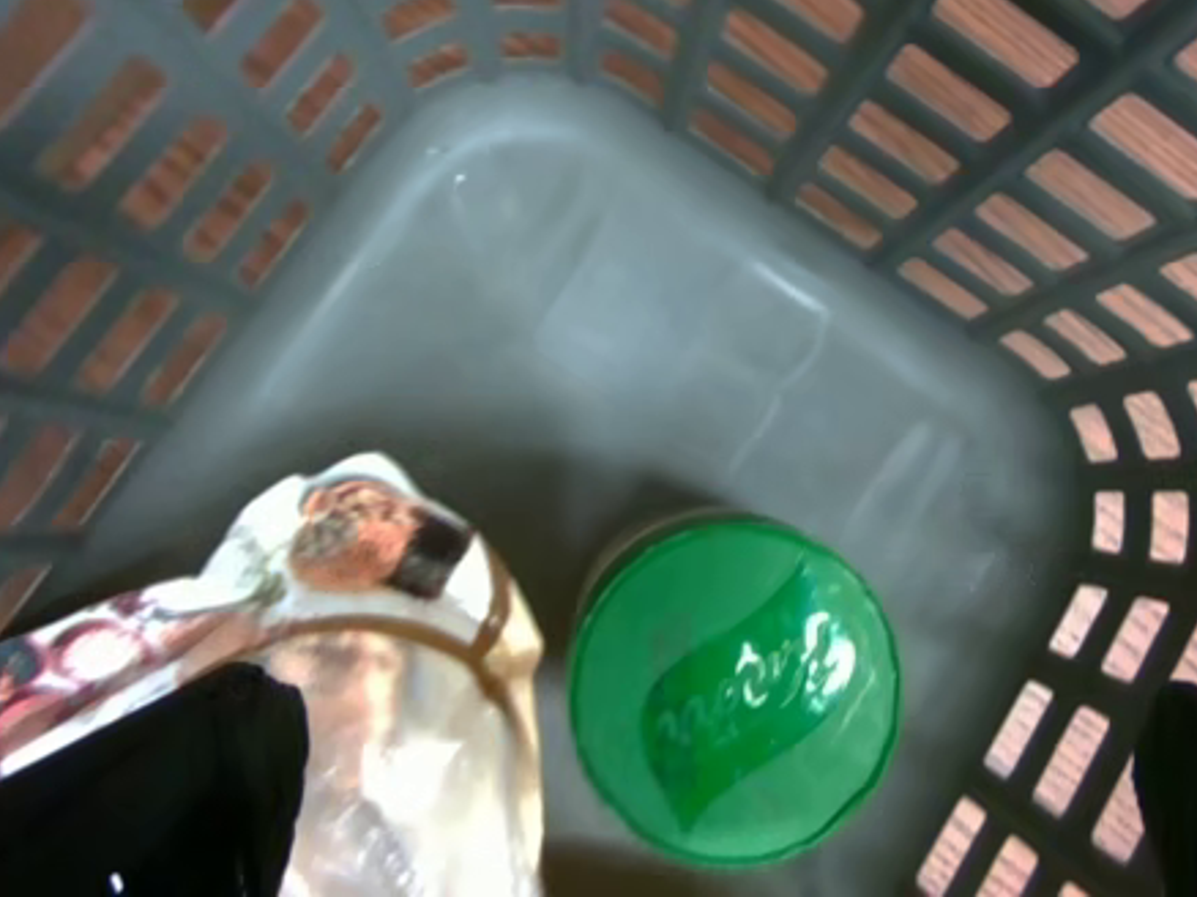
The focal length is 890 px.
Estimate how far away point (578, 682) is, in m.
0.170
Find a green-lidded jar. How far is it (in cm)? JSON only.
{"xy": [736, 674], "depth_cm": 17.0}
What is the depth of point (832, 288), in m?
0.263
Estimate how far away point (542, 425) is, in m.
0.253
